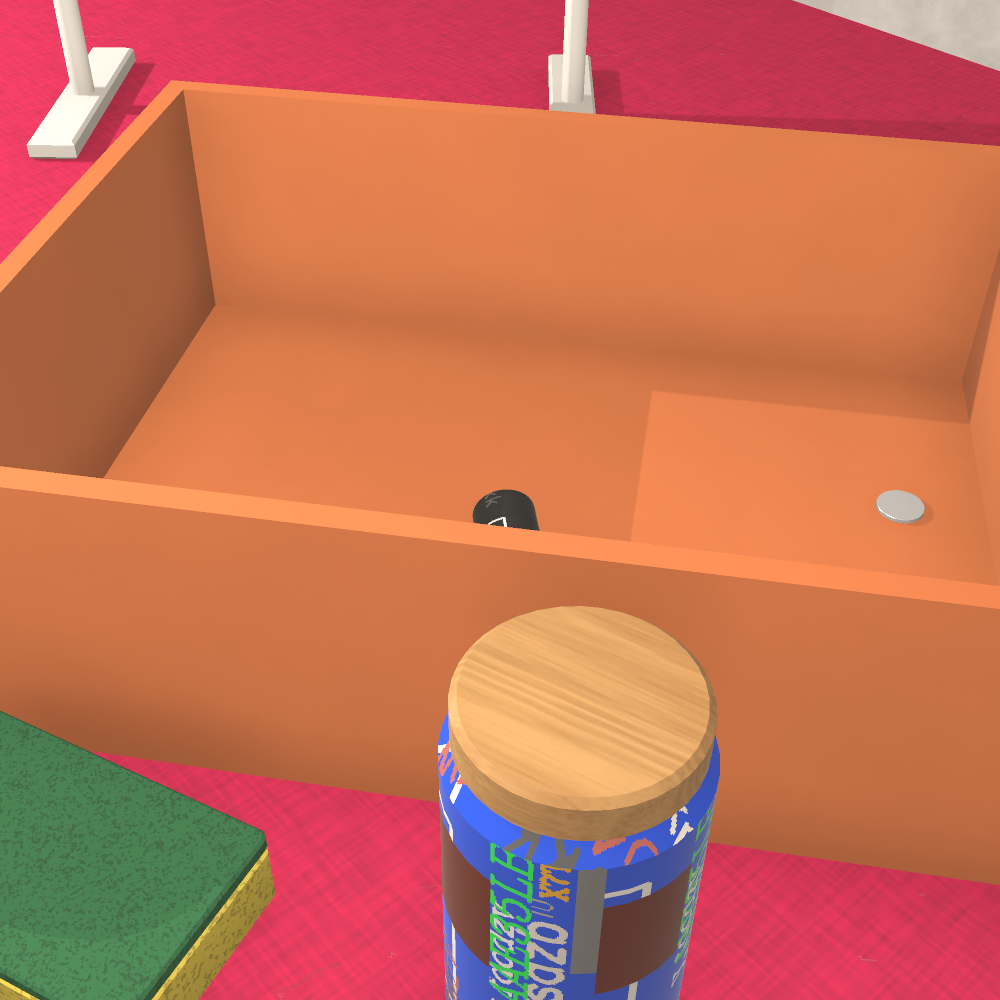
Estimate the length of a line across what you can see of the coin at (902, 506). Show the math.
Actual size ≈ 2.1 cm
Edges: (876, 506), (924, 506)
Size in the image = 924 − 876 = 48 px
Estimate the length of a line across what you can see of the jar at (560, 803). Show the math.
Actual size ≈ 6.5 cm
Edges: (440, 803), (714, 803)
Size in the image = 714 − 440 = 274 px
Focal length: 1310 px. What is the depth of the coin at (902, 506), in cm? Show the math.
Distance = focal length × actual size / size in the image = 1310 × 2.1 / 48 = 57.3 cm
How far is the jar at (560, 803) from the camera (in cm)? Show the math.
Distance = focal length × actual size / size in the image = 1310 × 6.5 / 274 = 31.1 cm
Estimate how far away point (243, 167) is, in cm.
63.6
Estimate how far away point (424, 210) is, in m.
0.634
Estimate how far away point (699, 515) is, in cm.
56.2
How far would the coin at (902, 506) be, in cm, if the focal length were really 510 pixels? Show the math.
Distance = focal length × actual size / size in the image = 510 × 2.1 / 48 = 22.3 cm
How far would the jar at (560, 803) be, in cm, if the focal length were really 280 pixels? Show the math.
Distance = focal length × actual size / size in the image = 280 × 6.5 / 274 = 6.6 cm
